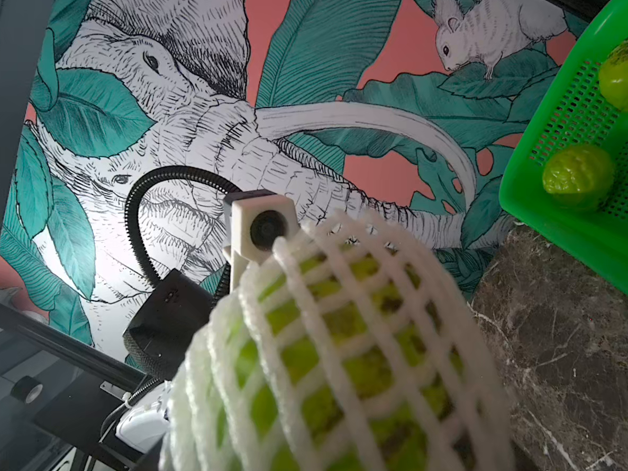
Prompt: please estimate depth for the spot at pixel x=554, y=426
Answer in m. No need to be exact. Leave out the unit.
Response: 0.36

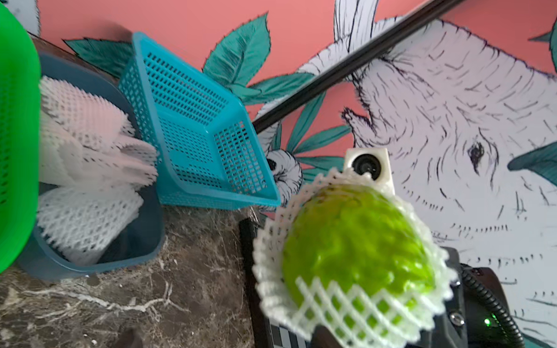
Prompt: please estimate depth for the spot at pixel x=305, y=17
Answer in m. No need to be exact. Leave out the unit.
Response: 0.67

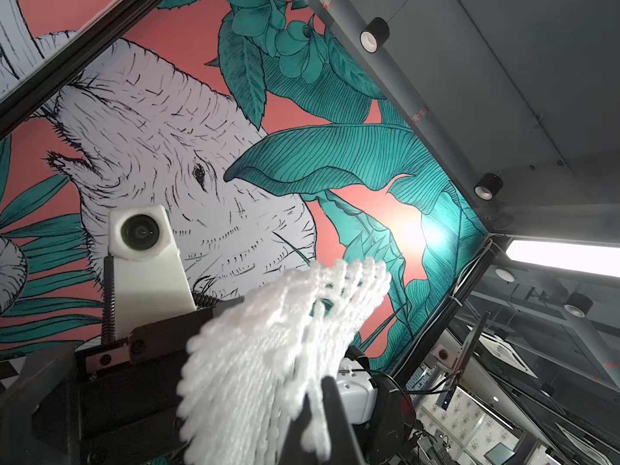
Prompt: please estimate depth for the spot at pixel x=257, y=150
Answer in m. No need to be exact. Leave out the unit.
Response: 0.68

